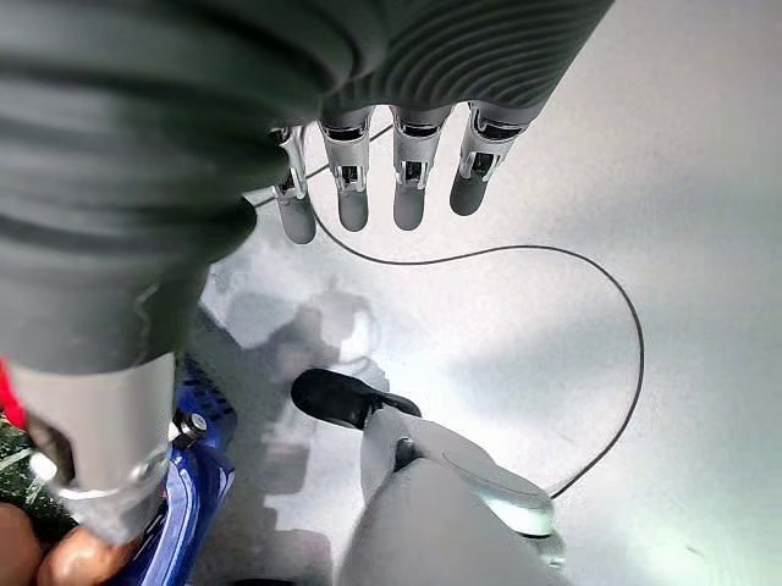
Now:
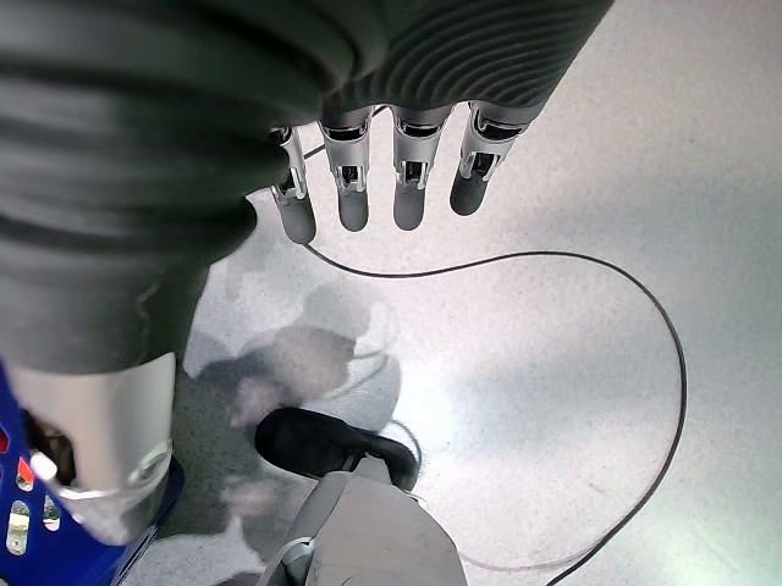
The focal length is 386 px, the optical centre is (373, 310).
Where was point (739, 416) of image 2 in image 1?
[688, 383]
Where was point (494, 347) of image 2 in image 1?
[486, 323]
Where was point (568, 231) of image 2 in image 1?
[549, 228]
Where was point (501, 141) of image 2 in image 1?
on the gripper
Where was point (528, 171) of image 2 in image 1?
[517, 178]
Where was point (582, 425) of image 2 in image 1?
[556, 388]
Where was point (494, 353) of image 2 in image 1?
[485, 328]
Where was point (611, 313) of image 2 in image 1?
[583, 296]
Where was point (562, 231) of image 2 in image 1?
[544, 228]
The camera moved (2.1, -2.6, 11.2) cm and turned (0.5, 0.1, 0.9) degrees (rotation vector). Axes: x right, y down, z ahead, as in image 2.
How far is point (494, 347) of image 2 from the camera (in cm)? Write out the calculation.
Same point in image 1: (486, 323)
Lens distortion: small
Corrected for the turn = (486, 323) rotated by (-0.5, -0.1, -0.9) degrees = (486, 325)
Disparity in y = 325 - 347 = -22 px
Pixels from centre = 325 - 310 = 15 px
Depth = (focal length * move down - pixels from centre * move ahead) / disparity = (386 * (-2.6) - 15 * 11.2) / (-22) = (-1003.6 - 168) / (-22) = -1171.6 / (-22) = 53.3 cm
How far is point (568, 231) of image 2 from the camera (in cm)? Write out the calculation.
Same point in image 1: (549, 228)
Lens distortion: small
Corrected for the turn = (549, 228) rotated by (-0.5, -0.1, -0.9) degrees = (547, 229)
Disparity in x = 547 - 568 = -21 px
Pixels from centre = 547 - 373 = 174 px
Depth = (focal length * move right - pixels from centre * move ahead) / disparity = (386 * 2.1 - 174 * 11.2) / (-21) = (810.6 - 1948.8) / (-21) = -1138.2 / (-21) = 54.2 cm
